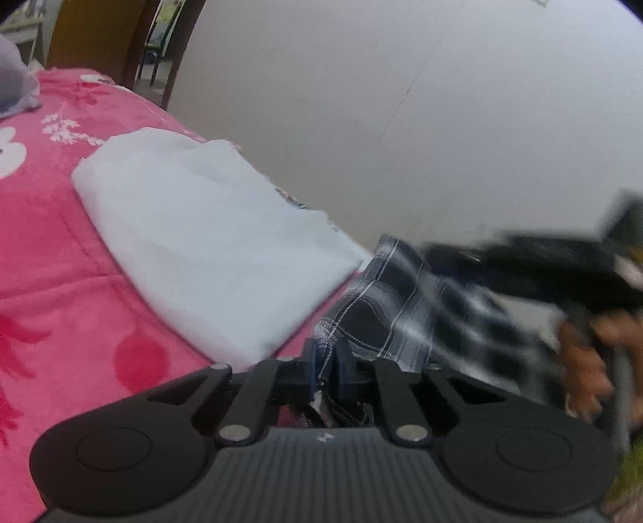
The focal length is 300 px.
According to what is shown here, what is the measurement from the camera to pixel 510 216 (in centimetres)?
85.3

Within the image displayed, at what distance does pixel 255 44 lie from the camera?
97.7cm

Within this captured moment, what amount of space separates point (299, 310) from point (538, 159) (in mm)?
966

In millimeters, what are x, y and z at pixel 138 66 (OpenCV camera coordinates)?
(-1463, -1651, 1588)

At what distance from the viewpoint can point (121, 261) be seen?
0.18m

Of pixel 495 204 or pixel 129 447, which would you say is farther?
pixel 495 204

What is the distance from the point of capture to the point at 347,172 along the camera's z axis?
1.06m

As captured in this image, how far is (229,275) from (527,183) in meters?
0.98

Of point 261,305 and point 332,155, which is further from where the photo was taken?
point 332,155

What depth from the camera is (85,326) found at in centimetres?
15.9

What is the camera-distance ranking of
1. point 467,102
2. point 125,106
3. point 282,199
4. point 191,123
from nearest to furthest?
point 282,199, point 125,106, point 467,102, point 191,123

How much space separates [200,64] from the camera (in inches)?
44.42

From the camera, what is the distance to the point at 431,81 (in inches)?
30.98

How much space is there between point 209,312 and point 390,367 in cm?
13.5

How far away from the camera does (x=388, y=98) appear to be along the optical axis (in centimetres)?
87.7

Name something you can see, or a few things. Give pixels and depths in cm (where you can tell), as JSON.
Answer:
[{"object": "pink flowered bedspread", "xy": [60, 248]}, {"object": "folded white garment", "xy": [208, 241], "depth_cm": 22.8}, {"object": "black-and-white plaid garment", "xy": [402, 314]}]

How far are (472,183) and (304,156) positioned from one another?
639 millimetres

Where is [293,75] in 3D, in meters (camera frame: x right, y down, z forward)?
(-0.114, -0.780, 0.981)
